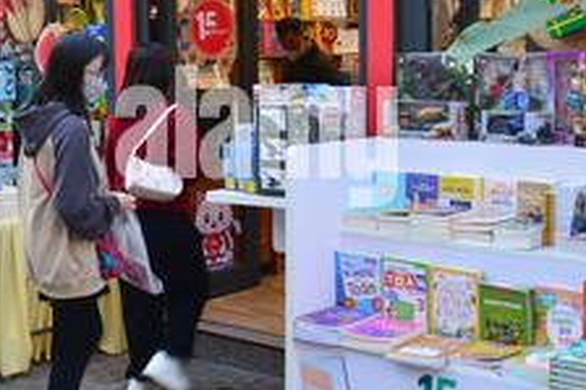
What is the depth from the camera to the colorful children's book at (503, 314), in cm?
375.8
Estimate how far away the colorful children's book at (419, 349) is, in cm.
370.9
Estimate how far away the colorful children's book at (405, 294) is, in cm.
404.3
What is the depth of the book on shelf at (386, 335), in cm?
389.3
